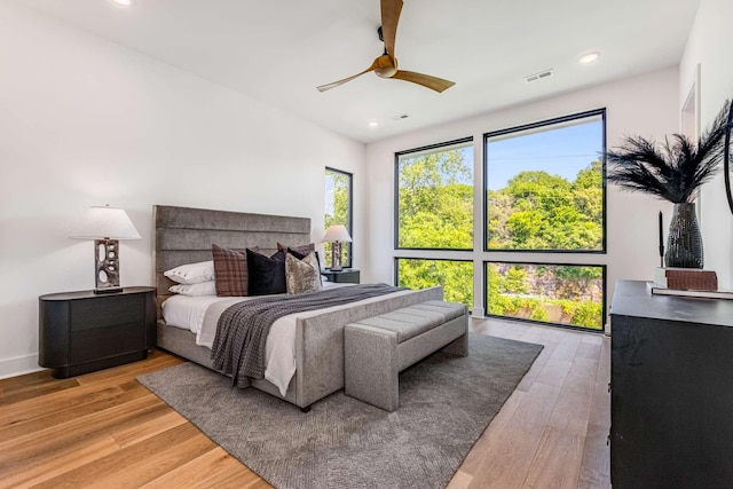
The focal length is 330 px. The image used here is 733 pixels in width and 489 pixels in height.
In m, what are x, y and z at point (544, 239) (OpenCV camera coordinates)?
(2.35, -0.06, 4.38)

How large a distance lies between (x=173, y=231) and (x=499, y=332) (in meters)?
3.85

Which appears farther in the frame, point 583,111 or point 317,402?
point 583,111

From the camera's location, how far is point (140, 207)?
336 centimetres

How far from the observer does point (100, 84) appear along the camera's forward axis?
10.2 feet

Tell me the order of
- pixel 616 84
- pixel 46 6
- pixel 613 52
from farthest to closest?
pixel 616 84 > pixel 613 52 > pixel 46 6

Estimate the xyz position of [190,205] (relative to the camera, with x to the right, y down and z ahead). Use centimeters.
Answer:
(-199, -44, 375)

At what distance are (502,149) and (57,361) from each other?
539cm

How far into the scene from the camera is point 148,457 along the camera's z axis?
1.70 meters

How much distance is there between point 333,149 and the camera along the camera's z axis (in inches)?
220

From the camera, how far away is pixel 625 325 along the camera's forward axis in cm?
104

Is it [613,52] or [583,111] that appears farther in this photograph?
[583,111]

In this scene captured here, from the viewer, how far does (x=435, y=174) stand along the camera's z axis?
5480mm

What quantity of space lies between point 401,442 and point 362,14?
10.1 feet

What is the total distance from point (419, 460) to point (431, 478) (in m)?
0.13

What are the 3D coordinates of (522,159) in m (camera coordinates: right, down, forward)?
(2.16, -1.17, 4.58)

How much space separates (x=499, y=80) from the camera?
3820 millimetres

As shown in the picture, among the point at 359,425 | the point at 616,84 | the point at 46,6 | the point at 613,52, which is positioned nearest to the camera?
the point at 359,425

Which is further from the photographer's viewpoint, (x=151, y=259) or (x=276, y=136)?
(x=276, y=136)

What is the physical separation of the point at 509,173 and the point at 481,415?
11.7 ft

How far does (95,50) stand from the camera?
305 centimetres

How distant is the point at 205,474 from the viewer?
1569mm

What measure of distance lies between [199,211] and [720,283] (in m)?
4.36
